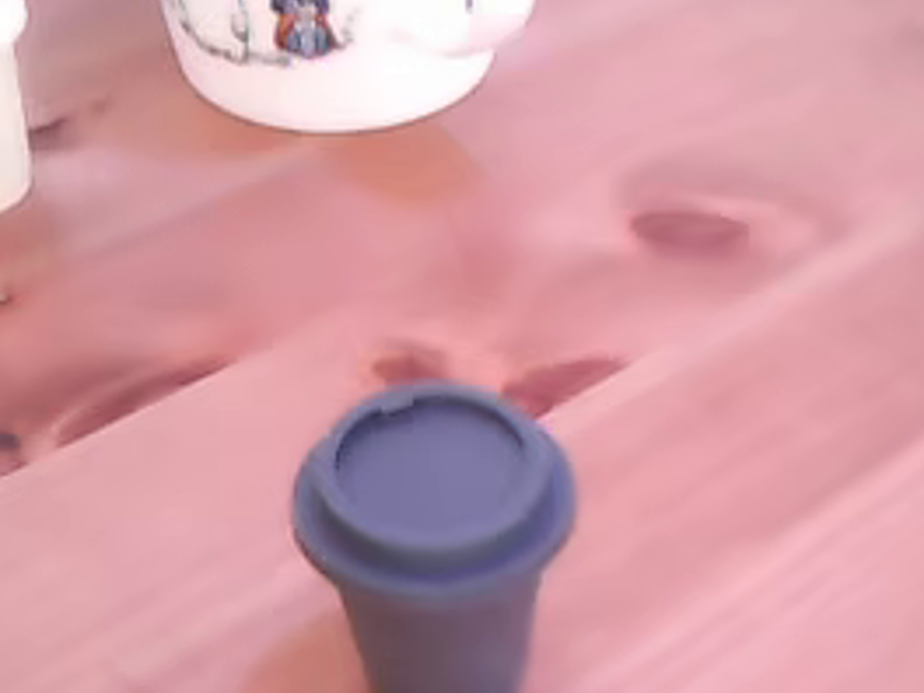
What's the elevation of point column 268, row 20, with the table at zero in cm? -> 2.6 cm
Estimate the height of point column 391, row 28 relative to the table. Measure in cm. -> 2.3 cm
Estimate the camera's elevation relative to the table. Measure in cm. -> 18.0 cm
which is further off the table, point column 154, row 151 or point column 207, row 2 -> Point column 207, row 2
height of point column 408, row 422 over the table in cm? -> 4.1 cm
